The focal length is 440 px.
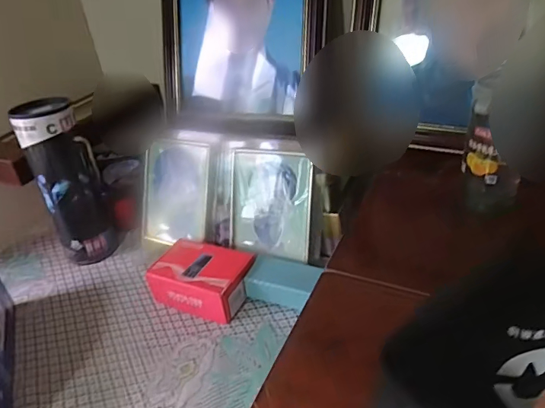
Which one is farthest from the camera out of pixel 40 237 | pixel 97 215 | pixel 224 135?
pixel 40 237

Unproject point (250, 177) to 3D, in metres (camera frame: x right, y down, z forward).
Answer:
(-0.036, -0.042, 0.699)

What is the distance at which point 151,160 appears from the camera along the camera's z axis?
0.784 m

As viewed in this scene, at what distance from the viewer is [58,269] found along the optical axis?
0.798m

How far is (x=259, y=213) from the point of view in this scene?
0.700 metres

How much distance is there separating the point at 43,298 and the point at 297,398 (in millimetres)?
549

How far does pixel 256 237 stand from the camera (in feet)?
2.316

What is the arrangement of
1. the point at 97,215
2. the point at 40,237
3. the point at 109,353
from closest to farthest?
the point at 109,353 < the point at 97,215 < the point at 40,237

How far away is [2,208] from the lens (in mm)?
940

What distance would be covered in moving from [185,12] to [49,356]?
61.8cm

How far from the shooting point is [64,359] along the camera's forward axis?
615mm

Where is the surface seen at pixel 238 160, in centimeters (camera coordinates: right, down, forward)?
(-5.4, -6.9, 70.3)

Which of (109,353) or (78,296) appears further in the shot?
(78,296)

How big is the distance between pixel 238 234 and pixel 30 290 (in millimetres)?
375

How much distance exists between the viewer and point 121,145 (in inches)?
33.54

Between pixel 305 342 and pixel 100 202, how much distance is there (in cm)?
53.7

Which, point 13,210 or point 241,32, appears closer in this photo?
point 241,32

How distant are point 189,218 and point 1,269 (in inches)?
14.62

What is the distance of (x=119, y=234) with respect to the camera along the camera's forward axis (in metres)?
0.887

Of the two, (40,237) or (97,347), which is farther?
(40,237)

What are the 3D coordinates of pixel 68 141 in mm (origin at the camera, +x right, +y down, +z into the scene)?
(-325, -99, 699)

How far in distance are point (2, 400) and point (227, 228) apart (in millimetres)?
379

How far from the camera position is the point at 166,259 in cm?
69.0
